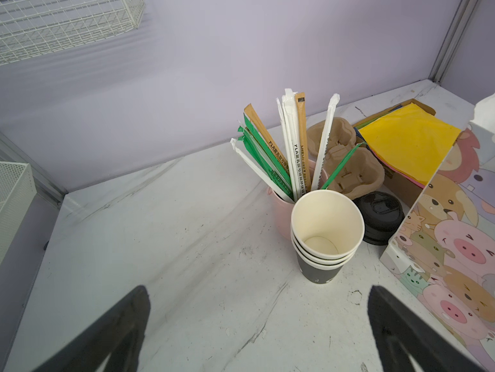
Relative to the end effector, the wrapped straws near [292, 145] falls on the right.
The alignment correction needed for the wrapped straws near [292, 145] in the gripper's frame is 5.0 centimetres to the right and 3.1 centimetres down.
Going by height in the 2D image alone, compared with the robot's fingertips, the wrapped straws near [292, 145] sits higher.
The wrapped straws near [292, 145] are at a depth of 35.2 centimetres.
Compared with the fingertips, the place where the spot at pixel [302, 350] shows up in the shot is lower.
